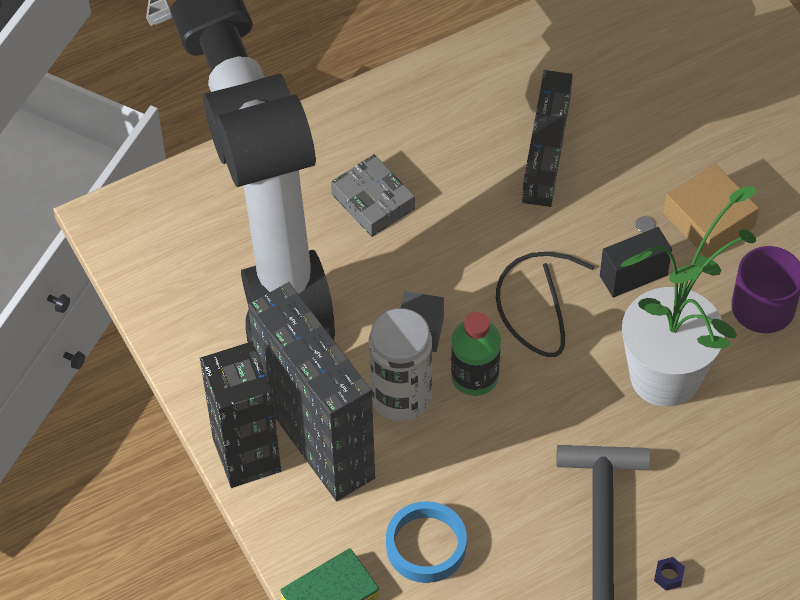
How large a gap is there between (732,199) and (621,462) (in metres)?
0.363

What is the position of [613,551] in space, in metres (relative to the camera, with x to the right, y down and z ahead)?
(0.251, 0.295, 2.704)

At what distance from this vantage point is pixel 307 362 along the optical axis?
2.613 m

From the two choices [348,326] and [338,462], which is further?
[348,326]

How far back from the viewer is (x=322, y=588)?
8.762ft

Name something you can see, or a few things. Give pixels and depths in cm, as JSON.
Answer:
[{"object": "bottle", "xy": [475, 355], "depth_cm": 275.9}]

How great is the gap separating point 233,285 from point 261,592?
28.20 inches

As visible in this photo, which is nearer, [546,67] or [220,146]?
[220,146]

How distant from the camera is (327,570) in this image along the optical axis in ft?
8.802

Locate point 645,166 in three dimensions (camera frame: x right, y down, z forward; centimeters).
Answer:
(32.1, -17.5, 301.6)

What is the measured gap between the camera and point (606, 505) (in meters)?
2.724

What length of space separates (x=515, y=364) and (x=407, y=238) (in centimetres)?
23.1

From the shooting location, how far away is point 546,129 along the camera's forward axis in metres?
2.991

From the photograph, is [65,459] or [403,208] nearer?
[403,208]

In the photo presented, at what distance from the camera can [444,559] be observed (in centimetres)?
271.6

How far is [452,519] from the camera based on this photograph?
271.7 cm

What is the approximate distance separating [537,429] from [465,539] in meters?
0.186

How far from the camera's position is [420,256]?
9.659 feet
